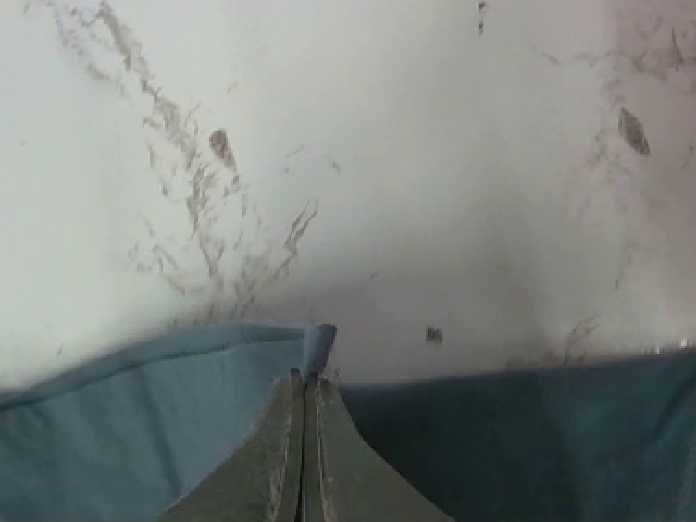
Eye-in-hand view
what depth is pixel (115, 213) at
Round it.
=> Pixel (115, 213) sits 10 in from the camera.
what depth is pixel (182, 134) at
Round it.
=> Pixel (182, 134) sits 10 in from the camera.
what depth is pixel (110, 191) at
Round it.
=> Pixel (110, 191) sits 10 in from the camera.
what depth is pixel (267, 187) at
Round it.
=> Pixel (267, 187) sits 10 in from the camera.
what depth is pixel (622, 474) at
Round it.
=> Pixel (622, 474) sits 8 in from the camera.
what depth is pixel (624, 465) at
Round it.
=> Pixel (624, 465) sits 8 in from the camera.
